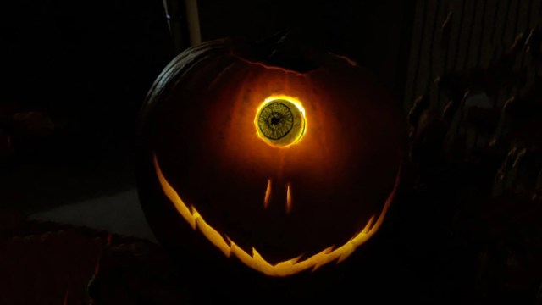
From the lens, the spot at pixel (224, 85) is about 889 millimetres away.
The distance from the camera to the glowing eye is 848 millimetres.
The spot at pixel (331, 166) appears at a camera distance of 881 millimetres.
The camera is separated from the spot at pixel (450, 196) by 1007 millimetres.
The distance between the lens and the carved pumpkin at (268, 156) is 862 millimetres.
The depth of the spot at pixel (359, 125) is 895 millimetres.
